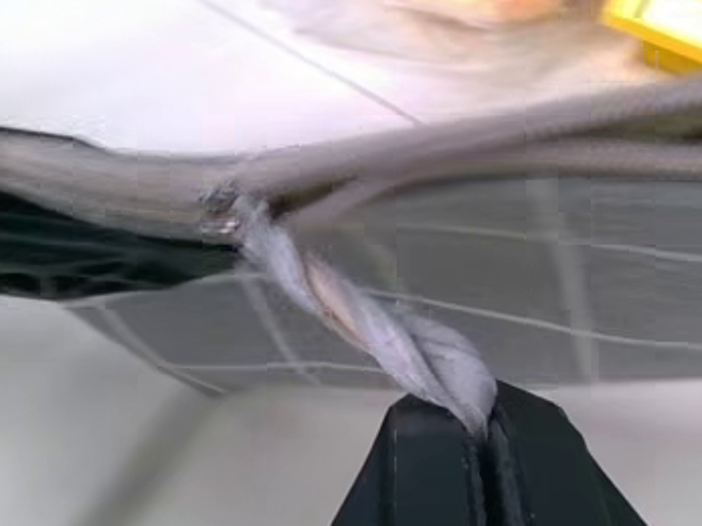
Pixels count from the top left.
**Could you estimate how far the spot at column 92, row 496 is from the camera?**
It's 21.7 cm away.

**What is the depth value of the spot at column 660, row 31?**
Its depth is about 35.2 cm.

**Could you estimate how far the spot at column 389, row 437 is from the camera?**
7.5 cm or so.

**What's the camera's distance to the spot at column 290, row 221?**
Approximately 10.3 cm.

